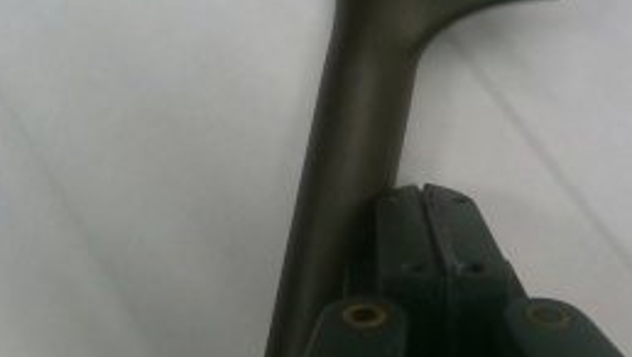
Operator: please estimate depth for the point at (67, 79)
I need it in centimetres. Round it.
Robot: It's 13 cm away.
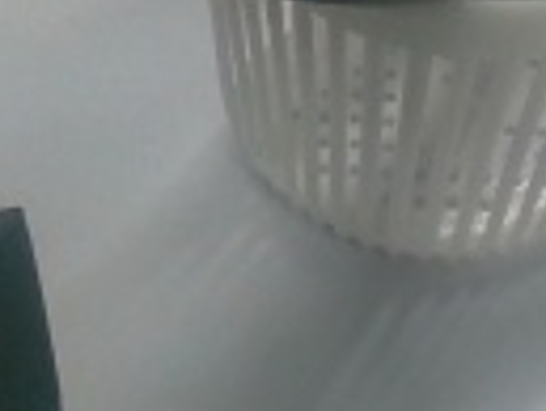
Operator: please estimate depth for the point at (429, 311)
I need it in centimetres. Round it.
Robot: It's 22 cm away.
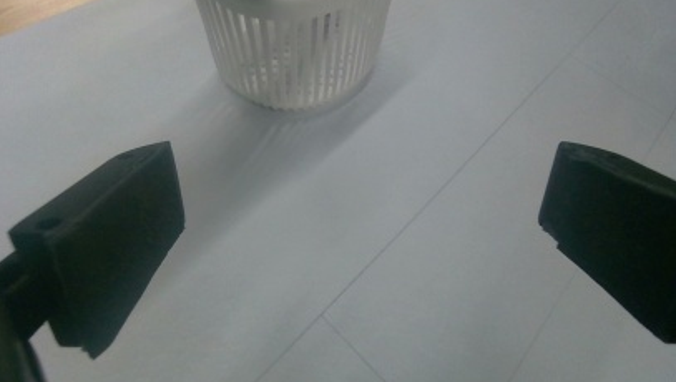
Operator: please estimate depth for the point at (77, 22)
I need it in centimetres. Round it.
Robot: It's 27 cm away.
